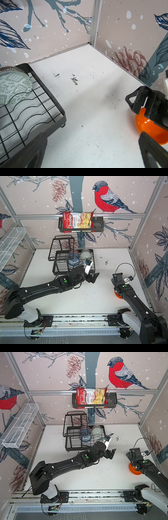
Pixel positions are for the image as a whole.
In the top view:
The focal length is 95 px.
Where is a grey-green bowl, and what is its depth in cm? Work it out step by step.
Location: (9, 87)
Opposite edges: (7, 71), (11, 103)
Apparent span = √((11 - 7)² + (103 - 71)²) = 32 px
Physical span ≈ 10.8 cm
Distance = focal length · physical span / apparent span = 95 · 10.8 / 32 = 32.1 cm
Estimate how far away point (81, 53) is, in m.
0.615
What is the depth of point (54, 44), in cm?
57.1
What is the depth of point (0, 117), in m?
0.305
